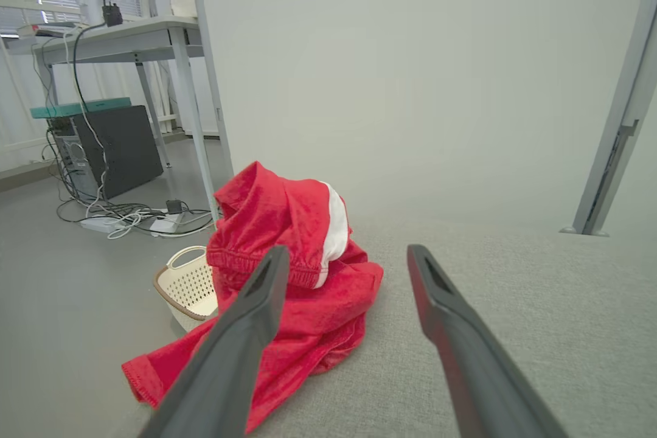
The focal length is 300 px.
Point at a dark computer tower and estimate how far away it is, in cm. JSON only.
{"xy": [120, 125], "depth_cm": 167.7}
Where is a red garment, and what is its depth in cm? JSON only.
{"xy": [283, 212], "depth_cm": 23.7}
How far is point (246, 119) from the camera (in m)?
0.86
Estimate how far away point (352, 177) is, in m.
0.85
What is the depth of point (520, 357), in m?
0.24
